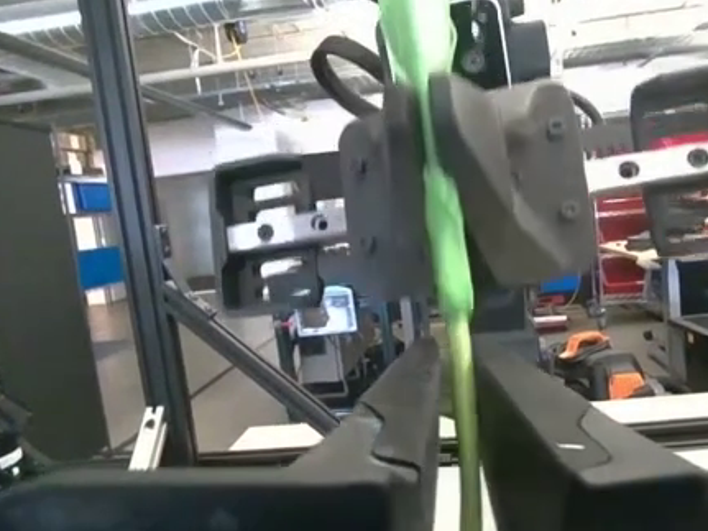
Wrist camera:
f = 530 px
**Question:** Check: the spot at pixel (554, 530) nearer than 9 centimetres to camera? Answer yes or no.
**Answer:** Yes

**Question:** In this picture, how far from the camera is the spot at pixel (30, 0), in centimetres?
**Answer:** Approx. 370.7 centimetres

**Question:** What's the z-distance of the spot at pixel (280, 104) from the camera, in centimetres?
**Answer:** Approx. 479.5 centimetres

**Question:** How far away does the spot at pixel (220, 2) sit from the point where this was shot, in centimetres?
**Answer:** Approx. 362.3 centimetres

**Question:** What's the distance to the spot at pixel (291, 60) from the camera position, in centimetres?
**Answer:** Approx. 436.1 centimetres

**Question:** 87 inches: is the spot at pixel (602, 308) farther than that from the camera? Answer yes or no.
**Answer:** Yes

